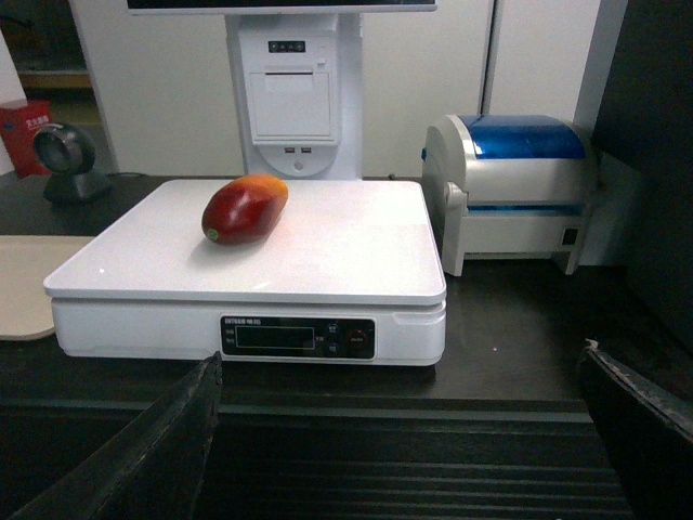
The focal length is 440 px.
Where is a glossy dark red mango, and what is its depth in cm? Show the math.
Location: (244, 209)
Edge pixels: (205, 209), (283, 209)
Size in the image = 283 − 205 = 78 px
True size ≈ 7.7 cm
Distance from the camera = focal length × true size / size in the image = 440 × 7.7 / 78 = 43.4 cm
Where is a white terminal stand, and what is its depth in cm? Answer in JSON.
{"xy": [293, 98], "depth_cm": 58.8}
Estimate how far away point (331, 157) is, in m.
0.654
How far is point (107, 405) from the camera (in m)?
0.391
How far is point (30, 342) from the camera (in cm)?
44.3
